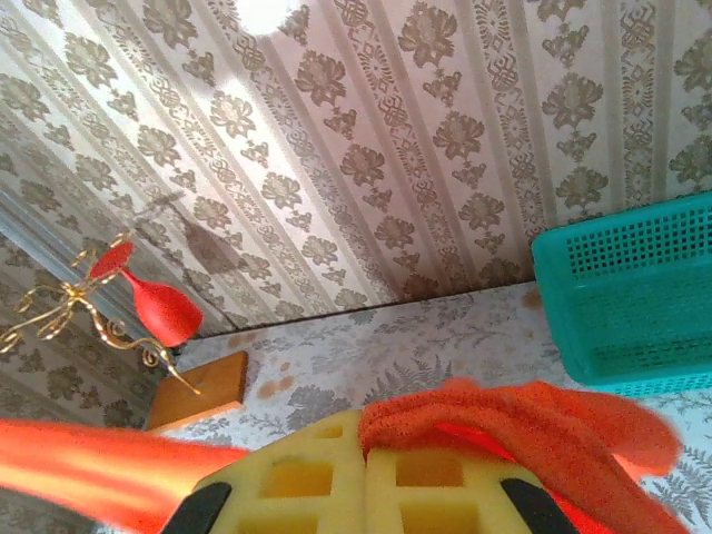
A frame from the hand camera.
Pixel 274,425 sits seven hundred forty-three millimetres from the camera.
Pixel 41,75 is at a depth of five hundred ninety-two millimetres.
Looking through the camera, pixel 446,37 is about four hundred ninety-five millimetres away.
